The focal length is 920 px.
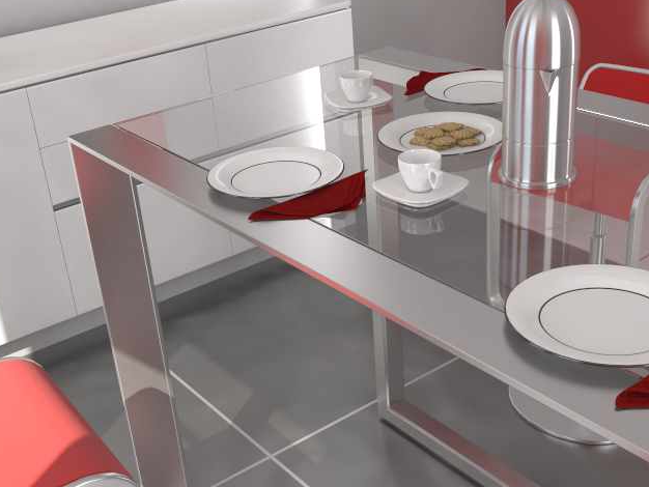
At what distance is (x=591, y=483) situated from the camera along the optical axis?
2.22 meters

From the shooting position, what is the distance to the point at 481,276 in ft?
3.65

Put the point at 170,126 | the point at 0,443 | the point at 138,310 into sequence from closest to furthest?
the point at 0,443
the point at 170,126
the point at 138,310

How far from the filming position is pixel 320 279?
1.15 m

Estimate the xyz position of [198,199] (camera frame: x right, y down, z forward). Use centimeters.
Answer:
(-19, -7, 140)

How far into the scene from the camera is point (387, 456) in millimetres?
2363

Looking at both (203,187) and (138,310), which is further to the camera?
(138,310)

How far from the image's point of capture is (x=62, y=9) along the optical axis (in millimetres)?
3322

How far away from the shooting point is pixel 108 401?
8.77ft

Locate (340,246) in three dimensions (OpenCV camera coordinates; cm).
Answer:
(2, 0, 121)

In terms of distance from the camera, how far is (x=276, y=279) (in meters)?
3.29

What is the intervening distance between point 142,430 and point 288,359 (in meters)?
0.85

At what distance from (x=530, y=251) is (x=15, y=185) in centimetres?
194

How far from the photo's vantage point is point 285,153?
4.98 feet

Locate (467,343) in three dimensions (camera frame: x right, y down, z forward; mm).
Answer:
(152, 107, 980)

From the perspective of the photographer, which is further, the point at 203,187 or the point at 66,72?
the point at 66,72

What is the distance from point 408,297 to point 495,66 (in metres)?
3.62

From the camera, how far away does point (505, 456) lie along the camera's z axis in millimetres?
2332

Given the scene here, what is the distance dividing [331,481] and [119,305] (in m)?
0.76

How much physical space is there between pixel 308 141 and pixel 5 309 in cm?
158

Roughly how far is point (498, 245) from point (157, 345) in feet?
3.20

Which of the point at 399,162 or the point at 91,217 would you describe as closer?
the point at 399,162

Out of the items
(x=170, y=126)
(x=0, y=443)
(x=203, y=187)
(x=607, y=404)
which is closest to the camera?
(x=607, y=404)
